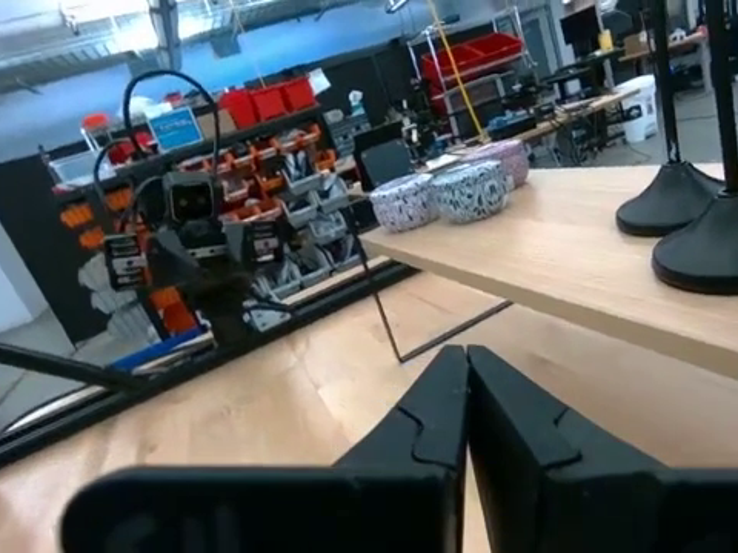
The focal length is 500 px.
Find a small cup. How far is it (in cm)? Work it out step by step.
Pixel: (469, 185)
Edges: (435, 201), (506, 183)
Span in the image = √((506 - 435)² + (201 - 183)²) = 73 px
True span ≈ 6.0 cm
Depth = focal length · true span / span in the image = 500 · 6.0 / 73 = 41.1 cm
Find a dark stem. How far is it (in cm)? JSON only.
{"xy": [720, 74], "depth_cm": 17.4}
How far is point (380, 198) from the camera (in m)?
0.442
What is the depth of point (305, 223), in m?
2.355
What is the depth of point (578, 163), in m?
3.033
